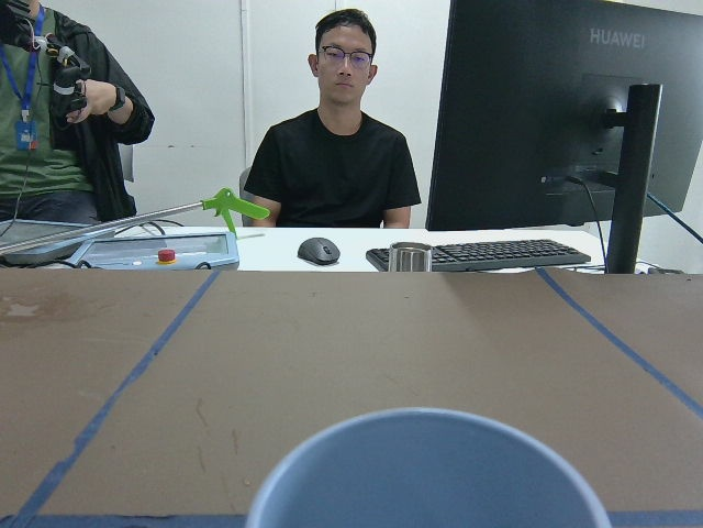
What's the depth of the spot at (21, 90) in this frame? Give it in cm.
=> Approximately 151.5 centimeters.
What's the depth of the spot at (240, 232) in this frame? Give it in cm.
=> Approximately 125.8 centimeters.
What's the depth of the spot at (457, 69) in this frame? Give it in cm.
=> Approximately 63.3 centimeters.
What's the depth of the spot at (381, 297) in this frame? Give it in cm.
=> Approximately 54.8 centimeters.
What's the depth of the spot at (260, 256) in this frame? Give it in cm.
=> Approximately 105.6 centimeters.
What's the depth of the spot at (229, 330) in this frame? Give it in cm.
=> Approximately 45.8 centimeters.
